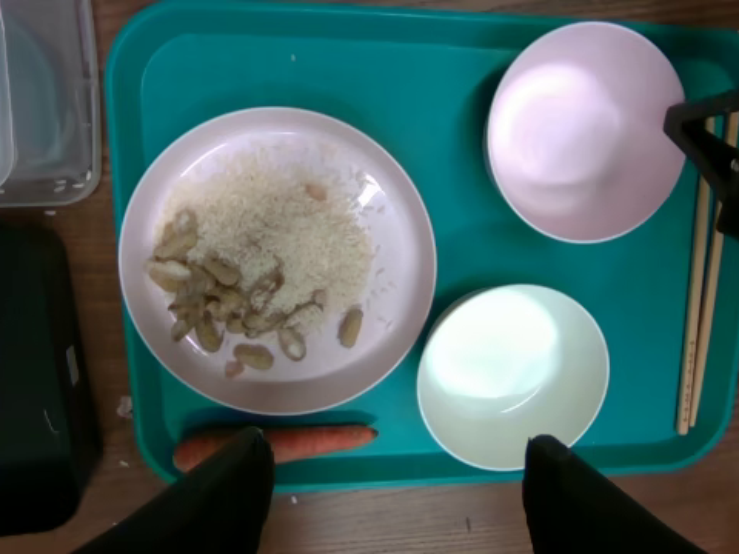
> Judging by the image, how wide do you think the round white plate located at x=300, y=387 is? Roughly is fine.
185 mm
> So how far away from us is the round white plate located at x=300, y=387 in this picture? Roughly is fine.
325 mm
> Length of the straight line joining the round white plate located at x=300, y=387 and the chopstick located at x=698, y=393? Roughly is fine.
287 mm
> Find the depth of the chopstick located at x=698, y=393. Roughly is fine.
366 mm
